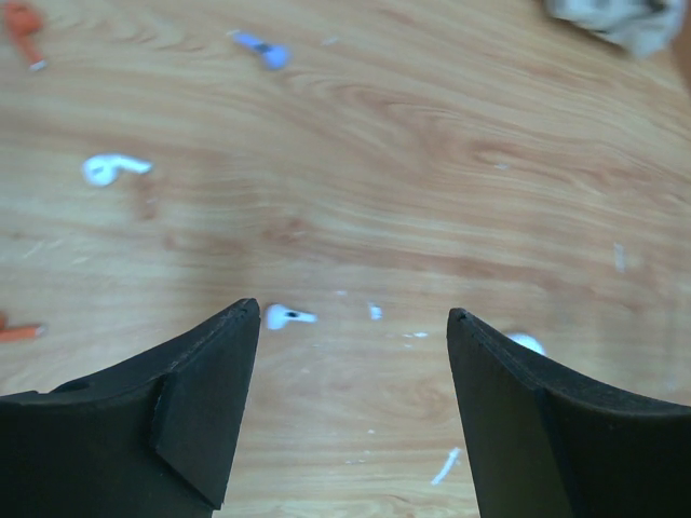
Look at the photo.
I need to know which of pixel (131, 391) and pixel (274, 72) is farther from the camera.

pixel (274, 72)

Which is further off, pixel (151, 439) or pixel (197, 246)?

pixel (197, 246)

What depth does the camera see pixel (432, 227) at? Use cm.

32 cm

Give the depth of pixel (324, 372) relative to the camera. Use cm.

29 cm

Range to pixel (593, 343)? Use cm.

38 cm

